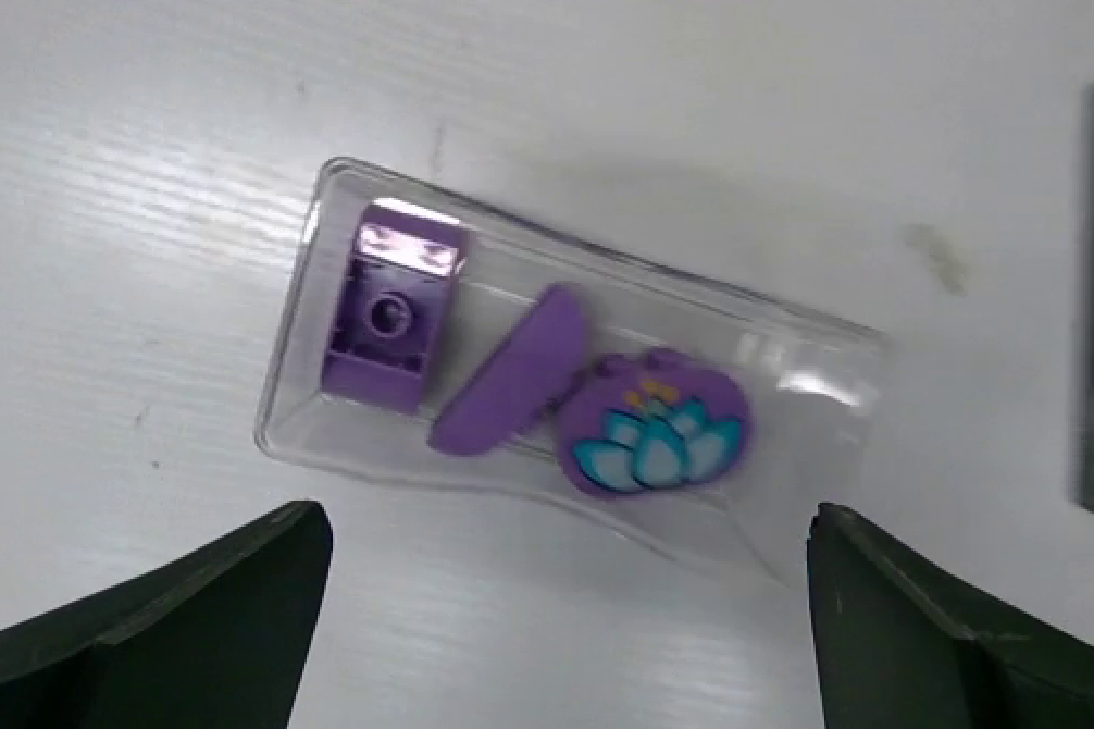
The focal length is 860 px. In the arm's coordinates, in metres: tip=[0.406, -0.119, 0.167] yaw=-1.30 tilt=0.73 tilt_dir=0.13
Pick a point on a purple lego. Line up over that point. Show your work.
Purple lego: at (409, 249)
Where the gripper would land: (514, 428)
Offset right in the picture ≈ -0.031 m
Offset up in the picture ≈ 0.053 m
Picture right, in the arm's axes = (cos(yaw), sin(yaw)) = (cos(-1.30), sin(-1.30)) = (0.267, -0.964)
Picture up, in the arm's axes = (-sin(yaw), cos(yaw)) = (0.964, 0.267)
Move = offset right × picture right + offset up × picture up = -0.031 × (0.267, -0.964) + 0.053 × (0.964, 0.267) = (0.043, 0.044) m
Goal = tip + move = (0.406, -0.119) + (0.043, 0.044) = (0.449, -0.075) m
Distance to move = √(0.043² + 0.044²) = 0.062 m
Lined up before the move (within 0.02 m)? 0.062 ≥ 0.02, so no
